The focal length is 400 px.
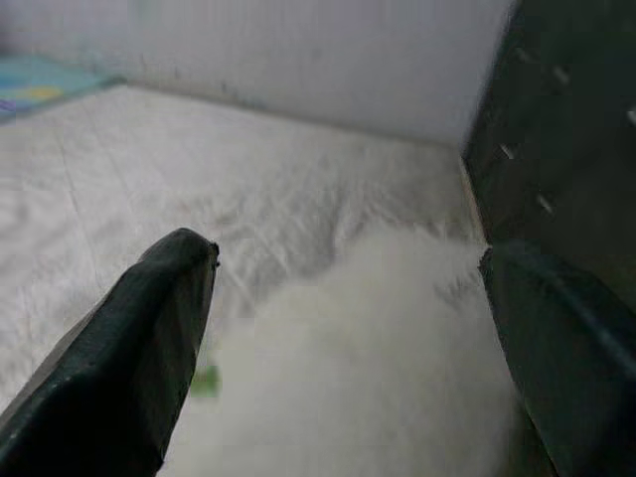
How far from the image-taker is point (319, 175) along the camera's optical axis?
98.2 centimetres

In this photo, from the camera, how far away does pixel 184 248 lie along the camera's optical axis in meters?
0.09

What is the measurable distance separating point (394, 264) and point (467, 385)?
0.538 feet

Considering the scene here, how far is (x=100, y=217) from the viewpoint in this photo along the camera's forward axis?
29.25 inches

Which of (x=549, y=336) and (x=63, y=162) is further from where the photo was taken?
(x=63, y=162)

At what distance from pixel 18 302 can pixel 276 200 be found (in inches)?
18.73

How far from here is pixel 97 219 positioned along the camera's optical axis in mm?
736

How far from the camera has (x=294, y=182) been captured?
940 mm

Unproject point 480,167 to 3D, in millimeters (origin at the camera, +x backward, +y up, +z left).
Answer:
(-978, 164, -388)

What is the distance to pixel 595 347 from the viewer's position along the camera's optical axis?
63 millimetres

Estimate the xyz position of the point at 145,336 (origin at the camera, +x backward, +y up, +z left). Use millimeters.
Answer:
(-62, -15, 27)

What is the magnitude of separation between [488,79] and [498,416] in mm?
980

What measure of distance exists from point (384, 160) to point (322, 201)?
0.977 feet

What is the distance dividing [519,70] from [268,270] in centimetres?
67.7

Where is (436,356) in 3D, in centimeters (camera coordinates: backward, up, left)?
(-36.1, -10.7, -10.4)

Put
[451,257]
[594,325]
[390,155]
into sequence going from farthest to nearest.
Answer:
[390,155] > [451,257] > [594,325]

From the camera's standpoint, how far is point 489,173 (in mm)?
912

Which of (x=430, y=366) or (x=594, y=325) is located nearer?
(x=594, y=325)

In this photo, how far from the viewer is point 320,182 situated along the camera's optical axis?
954 mm

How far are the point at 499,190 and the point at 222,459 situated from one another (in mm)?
738

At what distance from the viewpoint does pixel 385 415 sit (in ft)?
1.02

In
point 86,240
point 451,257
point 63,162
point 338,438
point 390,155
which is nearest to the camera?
point 338,438

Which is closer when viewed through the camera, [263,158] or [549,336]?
[549,336]
